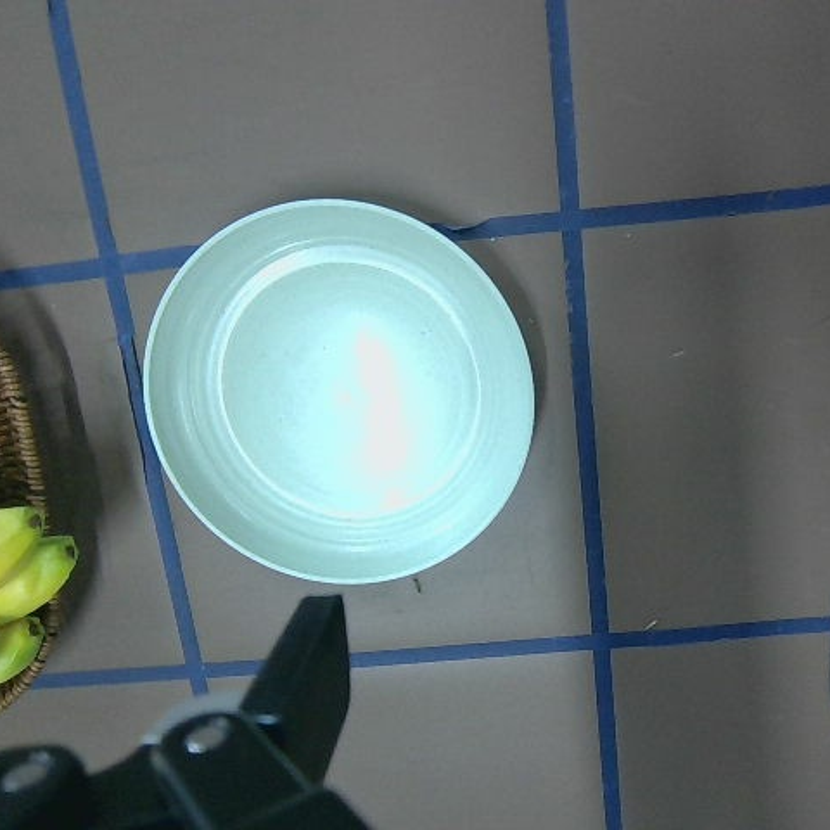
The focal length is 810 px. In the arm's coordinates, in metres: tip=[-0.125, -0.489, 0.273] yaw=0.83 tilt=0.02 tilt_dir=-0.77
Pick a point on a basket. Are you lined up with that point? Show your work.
Basket: pixel (4, 476)
Spot straight below the gripper: (564, 368)
Gap right in the image ≈ -0.301 m
Gap up in the image ≈ -0.052 m
Image right, in the arm's axes = (cos(yaw), sin(yaw)) = (cos(0.83), sin(0.83)) = (0.675, 0.738)
Image up, in the arm's axes = (-sin(yaw), cos(yaw)) = (-0.738, 0.675)
Move = gap right × image right + gap up × image up = -0.301 × (0.675, 0.738) + (-0.052) × (-0.738, 0.675) = (-0.165, -0.257) m
New position = tip + move = (-0.125, -0.489) + (-0.165, -0.257) = (-0.290, -0.746) m
Distance to move = √((-0.165)² + (-0.257)²) = 0.305 m
Lined up (within 0.02 m)? 0.305 ≥ 0.02, so no
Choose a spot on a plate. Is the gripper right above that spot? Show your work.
Plate: pixel (338, 376)
Spot straight below the gripper: (564, 368)
Gap right in the image ≈ -0.118 m
Gap up in the image ≈ -0.001 m
Image right, in the arm's axes = (cos(yaw), sin(yaw)) = (cos(0.83), sin(0.83)) = (0.675, 0.738)
Image up, in the arm's axes = (-sin(yaw), cos(yaw)) = (-0.738, 0.675)
Move = gap right × image right + gap up × image up = -0.118 × (0.675, 0.738) + (-0.001) × (-0.738, 0.675) = (-0.079, -0.088) m
New position = tip + move = (-0.125, -0.489) + (-0.079, -0.088) = (-0.204, -0.577) m
Distance to move = √((-0.079)² + (-0.088)²) = 0.118 m
Lined up (within 0.02 m)? 0.118 ≥ 0.02, so no
